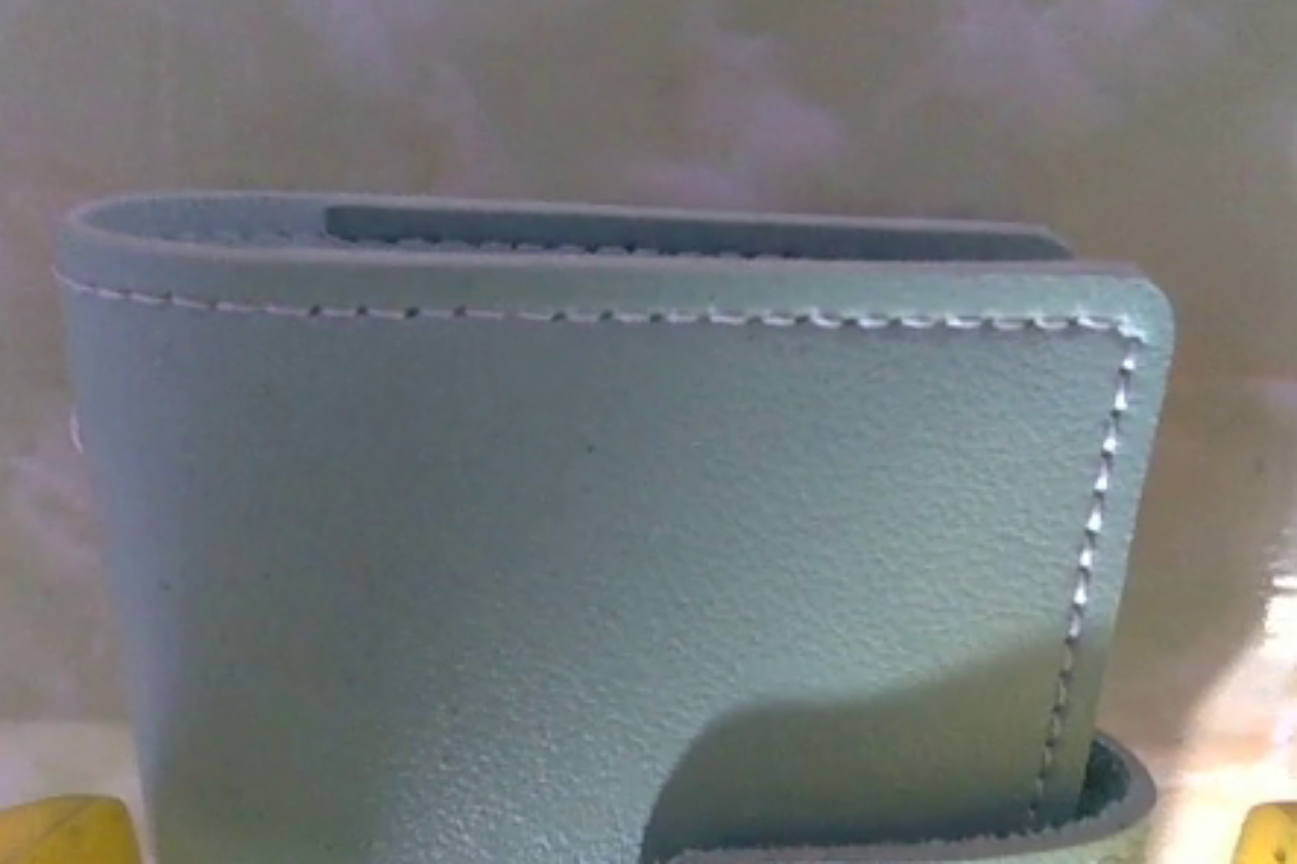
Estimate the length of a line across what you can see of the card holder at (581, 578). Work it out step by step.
Physical size ~ 6.2 cm
Opposite edges: (130, 663), (1102, 663)
Size in pixels = 1102 - 130 = 972 px
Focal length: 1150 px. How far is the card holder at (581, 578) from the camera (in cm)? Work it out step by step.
Distance from the camera = focal length * physical size / size in pixels = 1150 * 6.2 / 972 = 7.3 cm
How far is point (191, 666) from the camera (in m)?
0.071
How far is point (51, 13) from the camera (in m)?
0.086
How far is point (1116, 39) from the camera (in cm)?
8.4
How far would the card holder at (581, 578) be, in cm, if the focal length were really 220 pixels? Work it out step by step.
Distance from the camera = focal length * physical size / size in pixels = 220 * 6.2 / 972 = 1.4 cm
